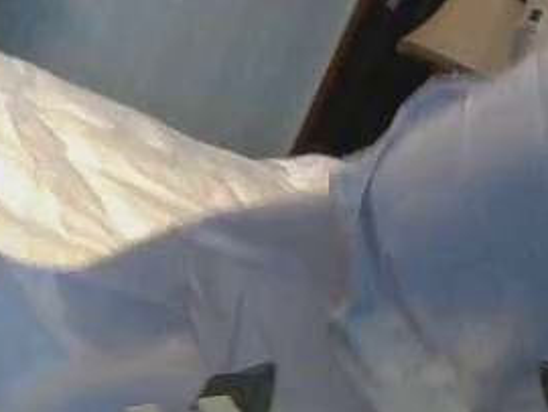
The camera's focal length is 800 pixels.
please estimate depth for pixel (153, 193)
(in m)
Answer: I'd say 1.044 m.
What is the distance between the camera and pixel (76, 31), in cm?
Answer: Its depth is about 347.1 cm.
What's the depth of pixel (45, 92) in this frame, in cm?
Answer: Its depth is about 139.1 cm.
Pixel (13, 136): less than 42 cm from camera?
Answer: no
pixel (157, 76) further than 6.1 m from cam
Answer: no
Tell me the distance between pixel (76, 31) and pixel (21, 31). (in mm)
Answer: It's about 215 mm.
